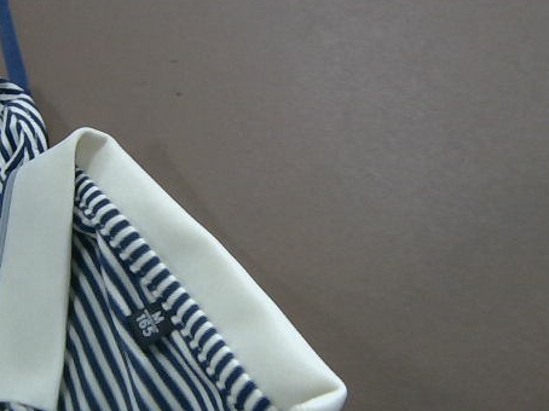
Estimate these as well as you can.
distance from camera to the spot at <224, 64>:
26 cm
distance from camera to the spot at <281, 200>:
22 cm
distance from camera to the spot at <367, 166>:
22 cm
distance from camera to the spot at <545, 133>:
21 cm
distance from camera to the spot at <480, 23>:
24 cm
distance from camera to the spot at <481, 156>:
21 cm
